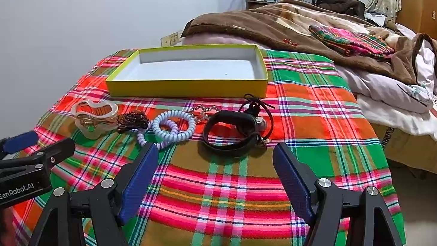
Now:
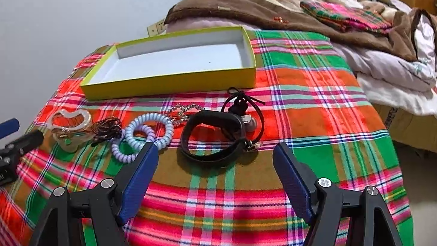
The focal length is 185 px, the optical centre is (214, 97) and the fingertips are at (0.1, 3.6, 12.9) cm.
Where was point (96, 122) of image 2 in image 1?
[120, 114]
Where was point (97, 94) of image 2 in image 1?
[120, 91]
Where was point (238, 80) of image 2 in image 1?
[251, 89]
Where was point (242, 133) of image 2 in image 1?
[256, 129]
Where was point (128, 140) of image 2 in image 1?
[154, 131]
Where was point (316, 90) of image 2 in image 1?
[317, 103]
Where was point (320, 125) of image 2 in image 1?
[319, 131]
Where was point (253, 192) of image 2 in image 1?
[262, 178]
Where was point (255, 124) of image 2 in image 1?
[265, 125]
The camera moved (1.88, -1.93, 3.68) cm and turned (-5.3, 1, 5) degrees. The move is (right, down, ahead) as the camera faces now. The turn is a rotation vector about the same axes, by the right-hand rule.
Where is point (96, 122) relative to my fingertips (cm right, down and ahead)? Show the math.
Same point in image 1: (120, 114)
Lens distortion: too large to triangulate
Depth by eye ≈ 21.2 cm
Right of the camera ≈ -16.1 cm
Down from the camera ≈ 3.4 cm
From the fingertips = (right, down, depth) − fingertips = (-16.1, 3.4, 21.2) − (0.1, 3.6, 12.9) = (-16.2, -0.2, 8.3) cm
Is that point where the fingertips would close? no
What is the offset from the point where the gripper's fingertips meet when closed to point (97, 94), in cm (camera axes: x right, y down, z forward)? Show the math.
Same point in image 1: (120, 91)
Lens distortion: too large to triangulate
Depth by eye ≈ 25.3 cm
Right of the camera ≈ -18.8 cm
Down from the camera ≈ -0.5 cm
From the fingertips = (right, down, depth) − fingertips = (-18.8, -0.5, 25.3) − (0.1, 3.6, 12.9) = (-18.9, -4.1, 12.4) cm
Is that point where the fingertips would close? no
